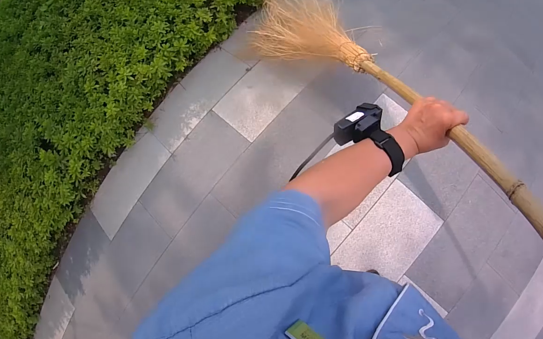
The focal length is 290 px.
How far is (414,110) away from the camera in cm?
37.3

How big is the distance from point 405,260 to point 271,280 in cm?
120.3

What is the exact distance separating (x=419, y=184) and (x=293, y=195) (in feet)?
3.655

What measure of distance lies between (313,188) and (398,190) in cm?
104.7

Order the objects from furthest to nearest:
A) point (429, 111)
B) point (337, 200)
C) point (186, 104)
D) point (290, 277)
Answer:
point (186, 104), point (429, 111), point (337, 200), point (290, 277)

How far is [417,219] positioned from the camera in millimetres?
1170

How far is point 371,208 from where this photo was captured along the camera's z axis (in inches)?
47.43

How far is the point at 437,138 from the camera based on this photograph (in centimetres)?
34.5

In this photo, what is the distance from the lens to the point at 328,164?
1.052 ft

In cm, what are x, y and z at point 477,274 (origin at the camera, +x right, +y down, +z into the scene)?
(98.9, 48.8, 105.8)

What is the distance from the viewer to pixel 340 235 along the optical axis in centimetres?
121.2

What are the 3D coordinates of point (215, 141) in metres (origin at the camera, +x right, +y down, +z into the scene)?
(-0.279, -0.145, 1.426)

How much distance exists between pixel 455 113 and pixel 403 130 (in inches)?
3.11

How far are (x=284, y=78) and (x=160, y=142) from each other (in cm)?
74.2

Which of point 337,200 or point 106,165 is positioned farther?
point 106,165

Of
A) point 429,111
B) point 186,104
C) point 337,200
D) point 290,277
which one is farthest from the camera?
point 186,104

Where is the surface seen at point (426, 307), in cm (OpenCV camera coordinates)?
(14.3, 12.8, 21.8)

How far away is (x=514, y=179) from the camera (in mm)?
224

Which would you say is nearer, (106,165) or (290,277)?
(290,277)

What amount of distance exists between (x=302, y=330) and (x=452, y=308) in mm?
1308

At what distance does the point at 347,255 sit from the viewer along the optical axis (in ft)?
3.854

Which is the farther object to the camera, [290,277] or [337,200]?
[337,200]

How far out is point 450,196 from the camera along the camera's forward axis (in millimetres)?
1156
